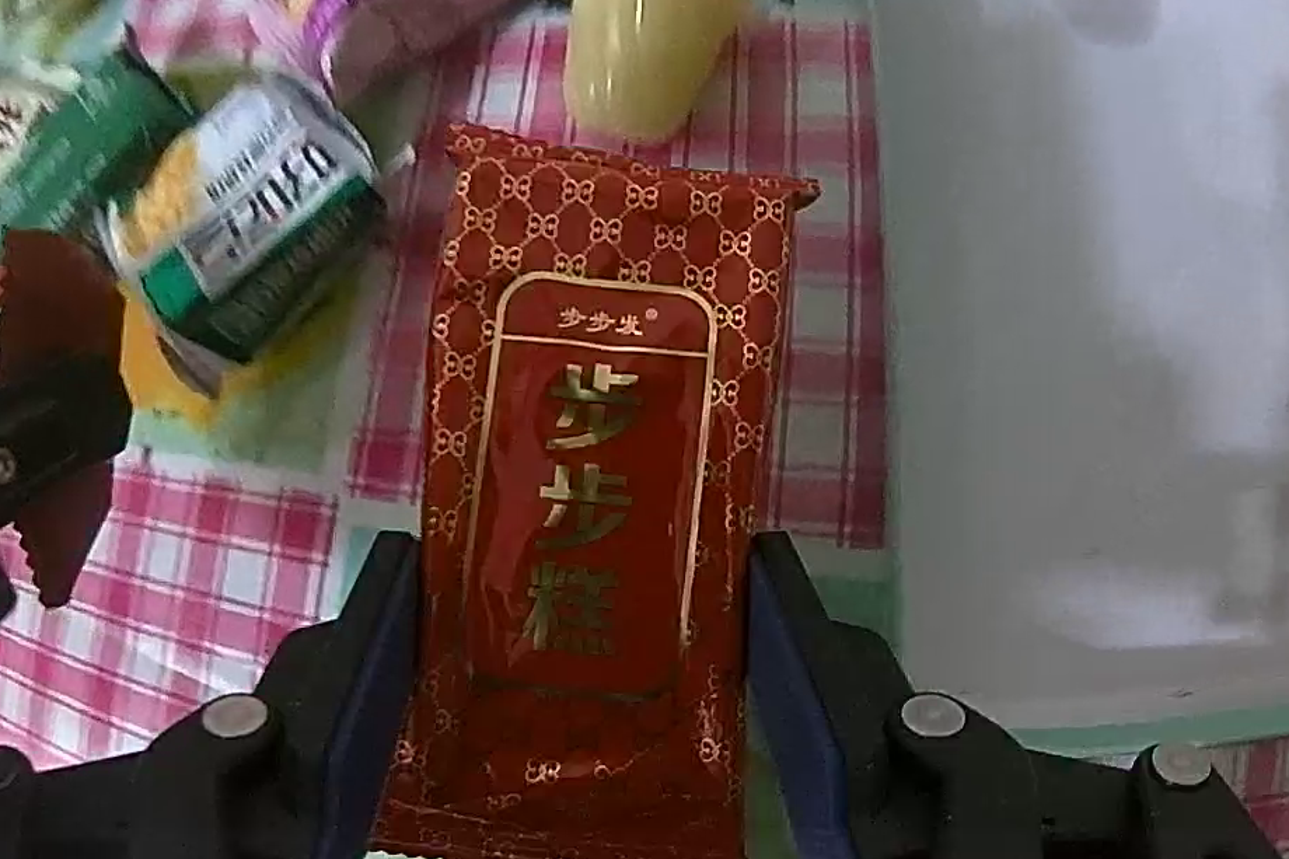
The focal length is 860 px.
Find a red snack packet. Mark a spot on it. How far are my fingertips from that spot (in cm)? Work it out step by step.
Where the fingertips would meet: at (578, 561), depth ≈ 12.9 cm
Red snack packet: at (607, 303), depth ≈ 12.2 cm
Forward = object depth - fingertip depth = 12.2 - 12.9 = -0.7 cm
Right of the fingertips ≈ 0.4 cm
Down from the fingertips ≈ -3.9 cm
Distance = √(forward² + right² + down²) = √((-0.7)² + 0.4² + (-3.9)²) = 4.0 cm
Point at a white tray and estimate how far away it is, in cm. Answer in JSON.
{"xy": [1284, 411], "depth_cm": 14.3}
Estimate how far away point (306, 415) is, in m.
0.197
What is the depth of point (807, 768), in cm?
7.7
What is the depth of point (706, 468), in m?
0.115
